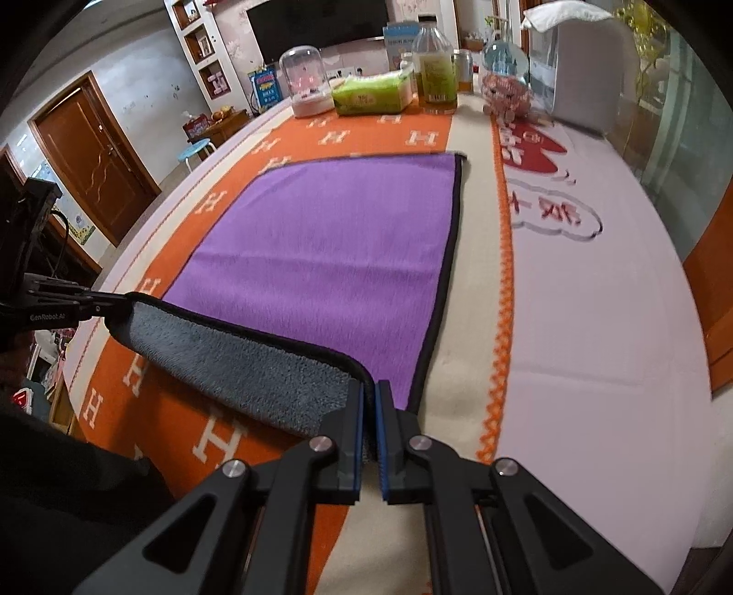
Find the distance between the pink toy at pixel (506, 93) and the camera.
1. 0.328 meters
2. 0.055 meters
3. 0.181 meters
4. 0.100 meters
1
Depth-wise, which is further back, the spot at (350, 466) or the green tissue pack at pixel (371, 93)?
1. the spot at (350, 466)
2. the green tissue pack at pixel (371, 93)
2
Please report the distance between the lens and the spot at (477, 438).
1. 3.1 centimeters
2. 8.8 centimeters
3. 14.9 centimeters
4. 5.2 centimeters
3
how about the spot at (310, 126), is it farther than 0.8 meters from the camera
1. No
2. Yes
1
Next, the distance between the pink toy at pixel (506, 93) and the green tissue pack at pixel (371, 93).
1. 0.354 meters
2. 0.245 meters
2
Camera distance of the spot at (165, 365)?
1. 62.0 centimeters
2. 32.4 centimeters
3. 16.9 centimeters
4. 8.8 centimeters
3
